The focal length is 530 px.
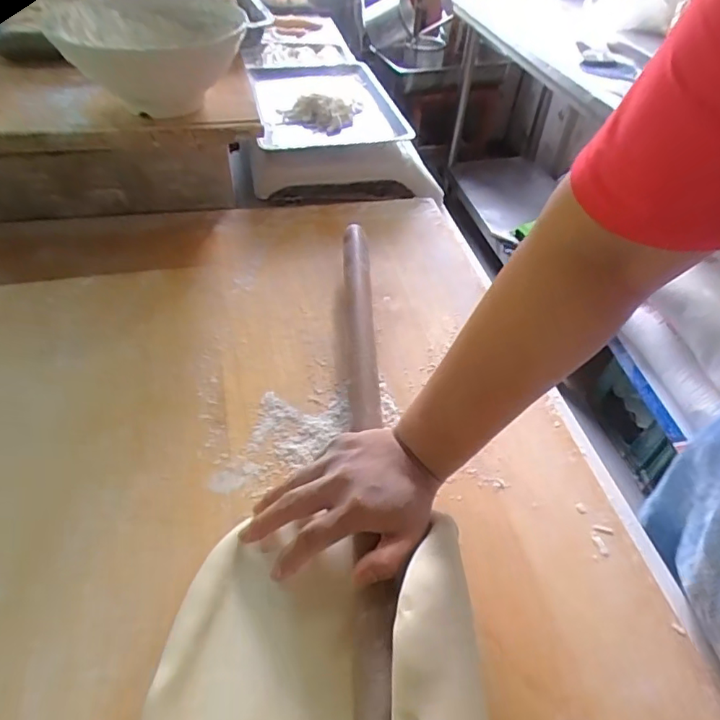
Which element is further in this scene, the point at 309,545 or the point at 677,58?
the point at 309,545

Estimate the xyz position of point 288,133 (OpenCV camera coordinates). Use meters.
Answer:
(-0.107, -0.338, 0.779)

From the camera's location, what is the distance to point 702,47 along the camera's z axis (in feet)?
0.79

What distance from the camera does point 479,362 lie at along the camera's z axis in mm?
381

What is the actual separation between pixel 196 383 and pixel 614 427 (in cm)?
117.9

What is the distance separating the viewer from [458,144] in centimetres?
193.2

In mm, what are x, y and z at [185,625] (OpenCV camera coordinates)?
(-124, 189, 376)

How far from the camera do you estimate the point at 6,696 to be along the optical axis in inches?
14.62

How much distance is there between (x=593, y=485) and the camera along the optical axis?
510mm

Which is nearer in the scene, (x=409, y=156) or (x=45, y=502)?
(x=45, y=502)

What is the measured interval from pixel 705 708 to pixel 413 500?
9.96 inches

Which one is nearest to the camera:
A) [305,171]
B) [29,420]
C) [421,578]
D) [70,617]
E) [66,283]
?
[421,578]

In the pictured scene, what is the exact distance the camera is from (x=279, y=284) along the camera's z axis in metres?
0.67

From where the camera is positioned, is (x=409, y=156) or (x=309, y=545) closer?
(x=309, y=545)

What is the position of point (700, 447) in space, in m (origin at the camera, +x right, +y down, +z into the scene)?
(0.301, 0.077, 0.474)

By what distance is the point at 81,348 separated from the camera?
0.59 metres

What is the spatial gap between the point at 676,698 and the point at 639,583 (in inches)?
3.21

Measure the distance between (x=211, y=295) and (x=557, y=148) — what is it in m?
1.90

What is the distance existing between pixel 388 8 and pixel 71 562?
2.09 metres

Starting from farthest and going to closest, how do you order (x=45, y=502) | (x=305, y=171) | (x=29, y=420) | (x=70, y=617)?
(x=305, y=171) > (x=29, y=420) > (x=45, y=502) > (x=70, y=617)

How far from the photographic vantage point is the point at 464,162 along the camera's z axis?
6.584 feet

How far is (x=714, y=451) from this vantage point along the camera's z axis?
443 millimetres

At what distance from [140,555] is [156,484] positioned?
0.07m
